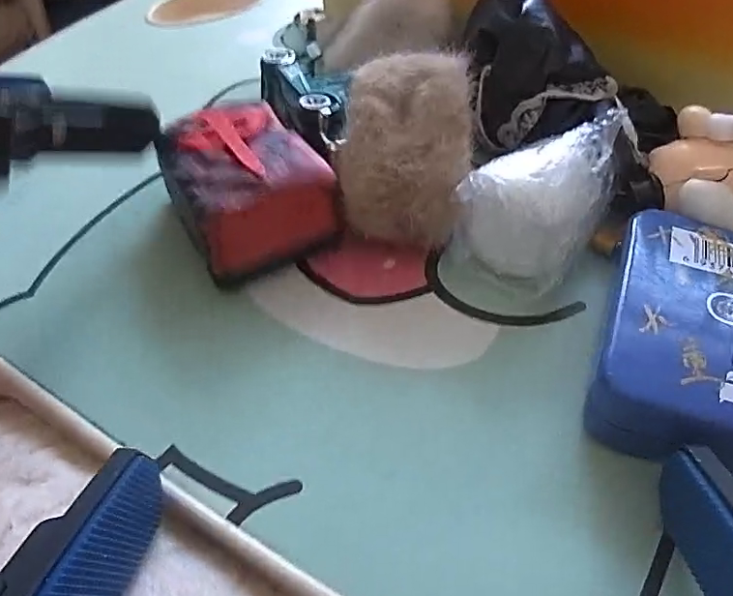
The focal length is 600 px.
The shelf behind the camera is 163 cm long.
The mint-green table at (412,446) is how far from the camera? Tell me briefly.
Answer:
128 millimetres.
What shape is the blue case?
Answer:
It is a flat rectangle with rounded corners.
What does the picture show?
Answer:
It shows a pale green surface with a cartoon-like design, with assorted small objects gathered toward the back and a blue case on the right.
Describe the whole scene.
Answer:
Several small items sit together on a pale green surface printed with bold dark lines, including a red and black box, a fuzzy tan object and something wrapped in clear plastic. A blue case with gold markings lies to the right. Blue ridged gripper fingers show at the bottom corners.
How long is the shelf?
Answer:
The shelf is 163 cm long.
